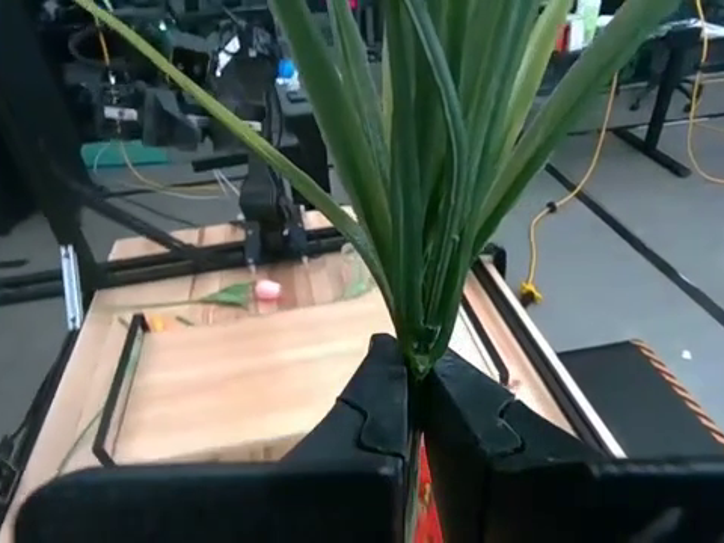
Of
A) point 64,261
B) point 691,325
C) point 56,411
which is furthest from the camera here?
point 691,325

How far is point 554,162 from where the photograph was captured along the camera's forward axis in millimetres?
3105

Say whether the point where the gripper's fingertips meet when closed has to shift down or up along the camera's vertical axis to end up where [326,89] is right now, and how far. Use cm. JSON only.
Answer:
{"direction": "up", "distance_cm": 4.9}

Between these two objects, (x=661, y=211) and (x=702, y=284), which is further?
(x=661, y=211)

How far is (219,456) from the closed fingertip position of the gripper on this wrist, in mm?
439

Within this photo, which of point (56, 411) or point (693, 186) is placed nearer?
point (56, 411)

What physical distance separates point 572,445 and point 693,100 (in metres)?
4.357

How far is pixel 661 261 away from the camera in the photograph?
222.9cm

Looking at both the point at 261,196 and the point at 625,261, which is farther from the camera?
the point at 625,261

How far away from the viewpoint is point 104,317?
0.892 m

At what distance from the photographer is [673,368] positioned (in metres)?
1.739

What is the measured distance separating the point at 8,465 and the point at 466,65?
0.762 meters

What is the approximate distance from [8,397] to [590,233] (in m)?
2.684

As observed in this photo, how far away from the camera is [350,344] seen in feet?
1.927

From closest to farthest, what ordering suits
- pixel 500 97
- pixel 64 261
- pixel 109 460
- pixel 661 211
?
pixel 500 97
pixel 109 460
pixel 64 261
pixel 661 211

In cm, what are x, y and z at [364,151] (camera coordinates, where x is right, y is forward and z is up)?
(0.0, 8.5, 2.1)

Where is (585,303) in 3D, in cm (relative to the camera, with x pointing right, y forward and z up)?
(94.9, 204.3, -13.7)

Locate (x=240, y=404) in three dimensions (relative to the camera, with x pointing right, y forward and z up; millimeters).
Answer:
(-130, 527, -143)

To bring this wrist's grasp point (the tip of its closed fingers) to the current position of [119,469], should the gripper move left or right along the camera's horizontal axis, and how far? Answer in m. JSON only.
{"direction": "left", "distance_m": 0.031}

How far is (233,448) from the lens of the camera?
0.488 metres

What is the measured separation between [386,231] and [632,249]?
259.1 cm

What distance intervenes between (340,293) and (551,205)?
213.6 cm

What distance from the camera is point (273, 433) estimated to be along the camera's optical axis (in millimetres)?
497

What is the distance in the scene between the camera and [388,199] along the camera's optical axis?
88 millimetres

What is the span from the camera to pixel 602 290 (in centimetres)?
210.4

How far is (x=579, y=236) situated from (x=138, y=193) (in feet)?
8.846

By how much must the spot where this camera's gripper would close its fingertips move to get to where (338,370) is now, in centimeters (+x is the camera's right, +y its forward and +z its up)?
(-3.9, 44.7, -9.3)
